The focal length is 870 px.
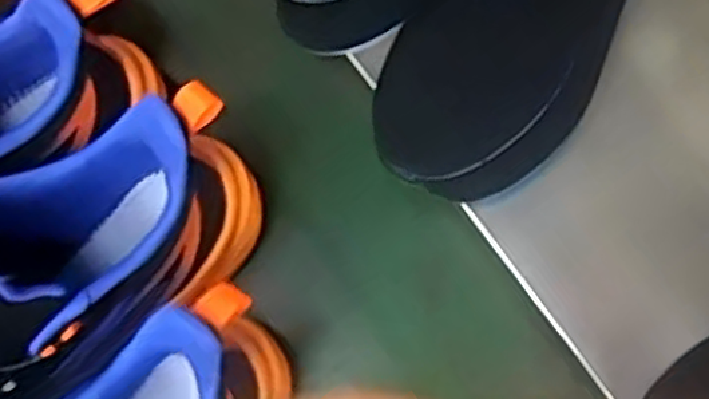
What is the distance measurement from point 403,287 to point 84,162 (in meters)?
0.174

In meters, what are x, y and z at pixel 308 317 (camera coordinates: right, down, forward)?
(-0.023, 0.063, 0.483)

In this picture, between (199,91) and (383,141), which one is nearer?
(199,91)

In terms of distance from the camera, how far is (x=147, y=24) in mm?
530

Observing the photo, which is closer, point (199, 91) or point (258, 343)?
point (199, 91)

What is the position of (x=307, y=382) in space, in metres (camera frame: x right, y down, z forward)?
(-0.023, 0.096, 0.475)

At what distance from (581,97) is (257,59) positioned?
0.189 metres

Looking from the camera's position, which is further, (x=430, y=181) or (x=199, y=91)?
(x=430, y=181)

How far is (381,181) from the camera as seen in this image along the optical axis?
1.627 feet

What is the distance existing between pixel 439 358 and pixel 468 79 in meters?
0.151

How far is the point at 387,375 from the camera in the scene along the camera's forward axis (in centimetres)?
47.6

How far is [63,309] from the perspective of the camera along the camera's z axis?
0.392 metres

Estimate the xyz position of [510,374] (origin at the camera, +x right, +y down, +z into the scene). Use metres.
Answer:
(0.084, 0.093, 0.465)

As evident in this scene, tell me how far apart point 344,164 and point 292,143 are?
32 mm

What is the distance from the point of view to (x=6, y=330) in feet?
1.280

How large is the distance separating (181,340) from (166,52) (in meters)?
0.204

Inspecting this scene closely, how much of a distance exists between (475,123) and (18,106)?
0.252m

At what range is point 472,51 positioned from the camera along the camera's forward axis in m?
0.464

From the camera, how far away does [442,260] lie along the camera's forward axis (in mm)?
485

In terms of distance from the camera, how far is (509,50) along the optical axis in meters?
0.462

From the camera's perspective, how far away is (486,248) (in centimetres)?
48.1
